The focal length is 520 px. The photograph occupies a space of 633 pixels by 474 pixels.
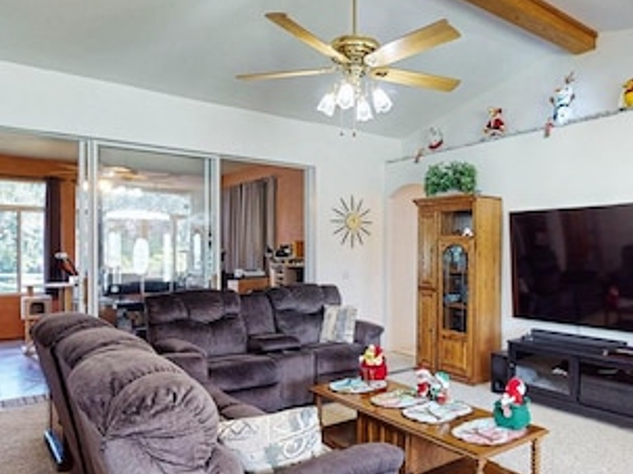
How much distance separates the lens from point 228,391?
13.5 feet

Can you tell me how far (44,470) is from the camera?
332 centimetres

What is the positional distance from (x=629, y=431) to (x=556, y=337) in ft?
3.18

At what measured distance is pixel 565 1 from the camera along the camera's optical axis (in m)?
3.98

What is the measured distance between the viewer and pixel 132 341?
2212mm

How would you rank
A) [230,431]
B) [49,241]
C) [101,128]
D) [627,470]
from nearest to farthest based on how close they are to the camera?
[230,431] → [627,470] → [101,128] → [49,241]

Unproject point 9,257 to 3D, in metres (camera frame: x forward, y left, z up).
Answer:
(8.25, 4.51, -0.33)

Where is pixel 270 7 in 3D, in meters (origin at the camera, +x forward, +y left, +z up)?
(4.08, 0.33, 1.75)

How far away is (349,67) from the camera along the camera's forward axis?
2.94 meters

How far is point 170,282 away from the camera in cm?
560

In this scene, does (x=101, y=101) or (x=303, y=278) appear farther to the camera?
(x=303, y=278)

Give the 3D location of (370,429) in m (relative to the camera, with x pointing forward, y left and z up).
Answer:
(3.08, -0.34, -1.16)

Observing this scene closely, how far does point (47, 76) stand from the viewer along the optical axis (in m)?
4.72

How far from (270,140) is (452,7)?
2482mm

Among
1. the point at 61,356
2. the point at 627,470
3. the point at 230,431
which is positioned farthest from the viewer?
the point at 627,470

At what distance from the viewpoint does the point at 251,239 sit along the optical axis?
20.9 feet

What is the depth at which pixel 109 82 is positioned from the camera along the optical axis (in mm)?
4996

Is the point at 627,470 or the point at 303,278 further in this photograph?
the point at 303,278

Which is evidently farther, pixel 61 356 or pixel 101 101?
pixel 101 101

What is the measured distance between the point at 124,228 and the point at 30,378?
1949mm

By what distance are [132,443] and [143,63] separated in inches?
155

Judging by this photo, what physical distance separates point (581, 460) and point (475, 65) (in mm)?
3752

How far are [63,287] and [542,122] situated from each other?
614 centimetres
